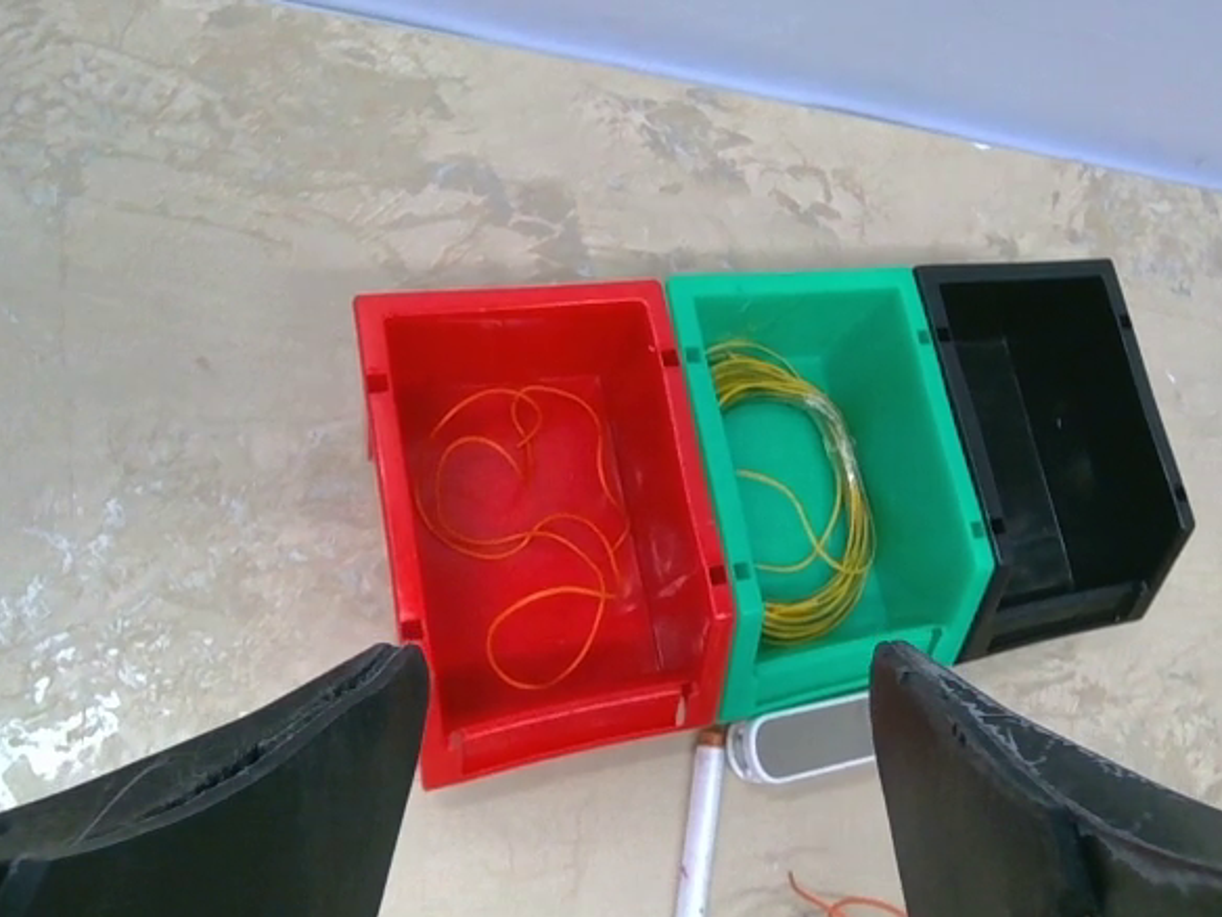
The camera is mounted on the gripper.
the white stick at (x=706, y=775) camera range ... 39.3 cm
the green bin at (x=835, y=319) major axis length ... 18.3 cm
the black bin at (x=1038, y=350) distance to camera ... 49.4 cm
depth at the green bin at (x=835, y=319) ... 42.4 cm
